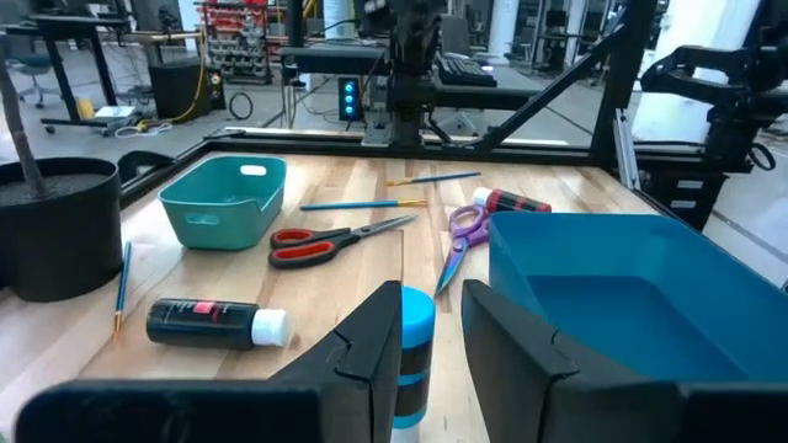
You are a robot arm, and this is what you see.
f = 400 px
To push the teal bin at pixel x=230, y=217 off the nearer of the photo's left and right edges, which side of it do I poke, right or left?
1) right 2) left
1
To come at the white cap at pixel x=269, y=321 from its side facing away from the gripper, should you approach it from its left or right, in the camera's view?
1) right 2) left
2
